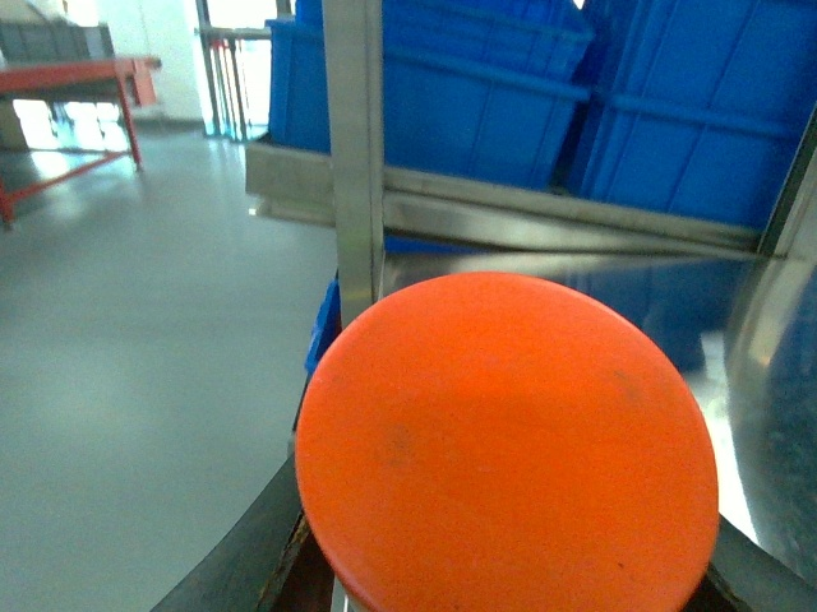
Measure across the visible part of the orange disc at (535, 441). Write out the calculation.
Physical size ≈ 5.3 cm
Edge pixels: (295, 441), (710, 441)
Apparent size = 710 − 295 = 415 px
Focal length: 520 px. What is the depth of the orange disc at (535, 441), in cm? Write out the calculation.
Distance = focal length × physical size / apparent size = 520 × 5.3 / 415 = 6.6 cm
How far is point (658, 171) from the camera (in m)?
0.753
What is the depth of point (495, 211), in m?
0.728
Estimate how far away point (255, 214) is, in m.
0.763
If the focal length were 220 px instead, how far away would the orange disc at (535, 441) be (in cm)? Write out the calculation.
Distance = focal length × physical size / apparent size = 220 × 5.3 / 415 = 2.8 cm
